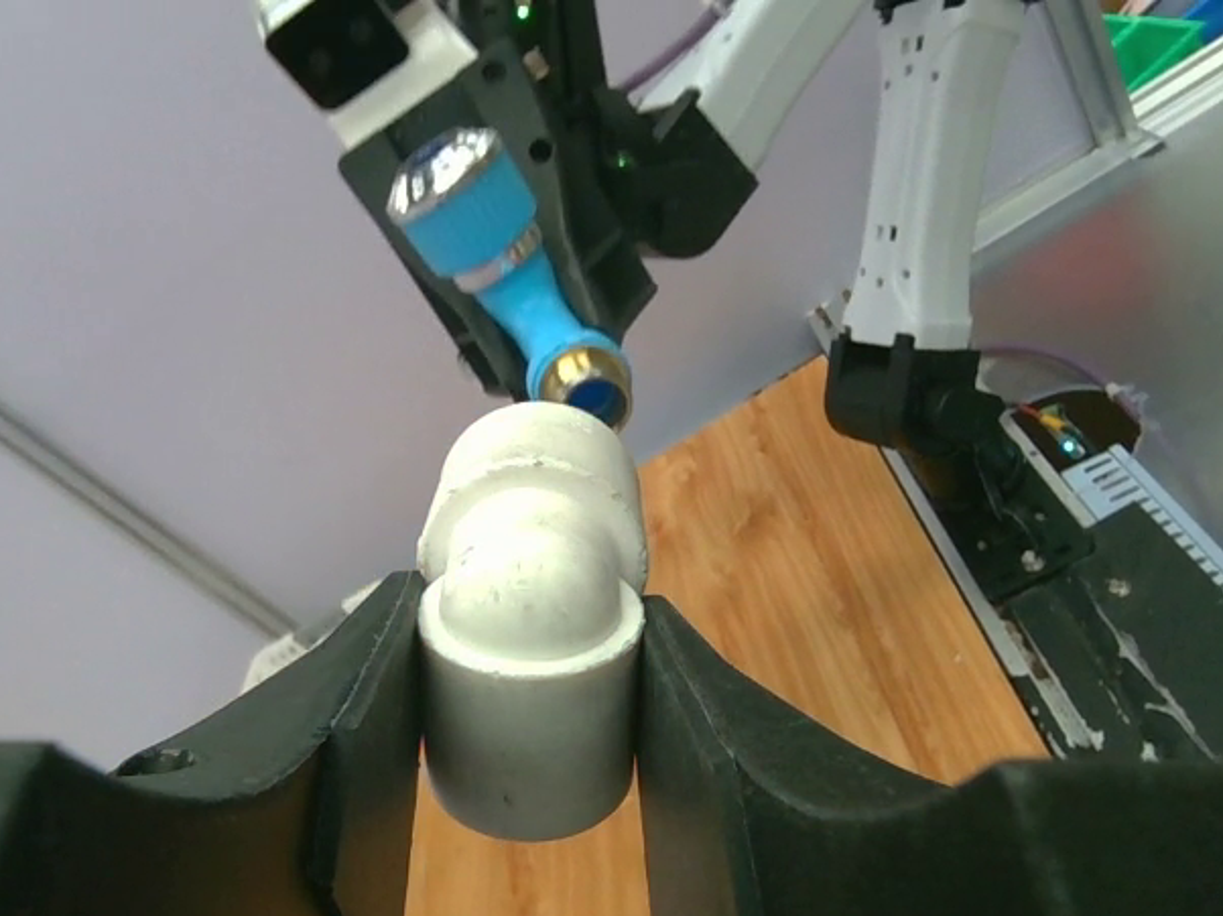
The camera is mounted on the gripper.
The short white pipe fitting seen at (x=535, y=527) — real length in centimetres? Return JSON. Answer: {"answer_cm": 7.2}
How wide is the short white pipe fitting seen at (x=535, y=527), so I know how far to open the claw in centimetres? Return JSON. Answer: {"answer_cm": 3.1}
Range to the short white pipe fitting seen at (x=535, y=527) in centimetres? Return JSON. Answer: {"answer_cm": 12.4}
